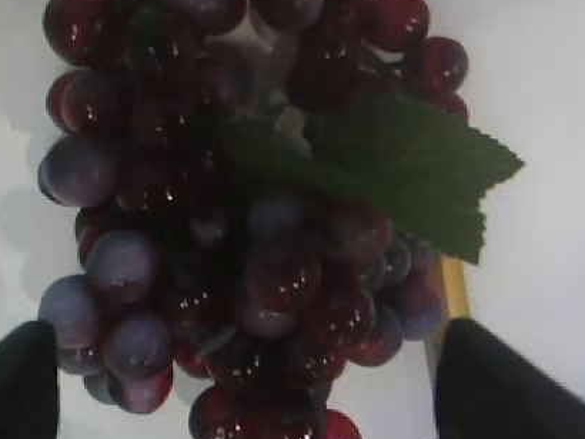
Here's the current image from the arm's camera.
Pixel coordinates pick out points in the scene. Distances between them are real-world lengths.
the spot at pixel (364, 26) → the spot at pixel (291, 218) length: 7 centimetres
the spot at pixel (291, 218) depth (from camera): 17 centimetres
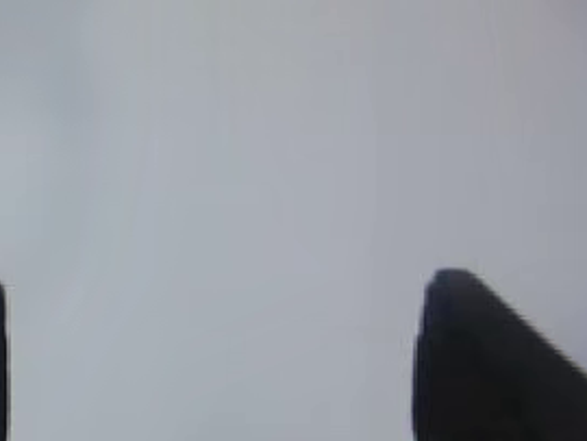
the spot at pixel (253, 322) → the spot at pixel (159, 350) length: 3 centimetres
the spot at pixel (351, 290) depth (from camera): 38 centimetres
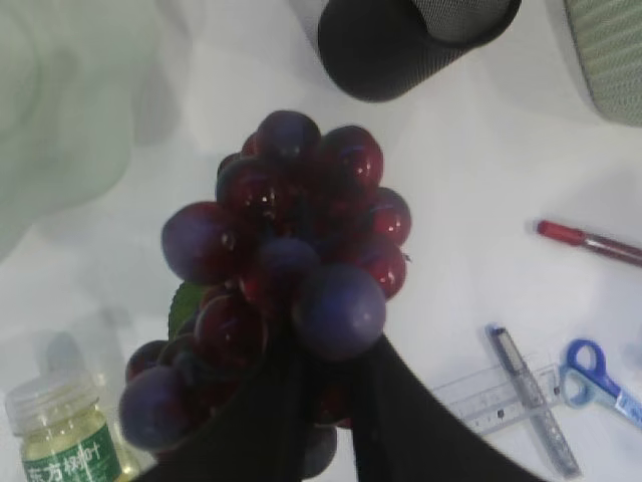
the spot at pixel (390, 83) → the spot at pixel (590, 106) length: 20 centimetres
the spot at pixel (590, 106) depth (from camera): 40 centimetres
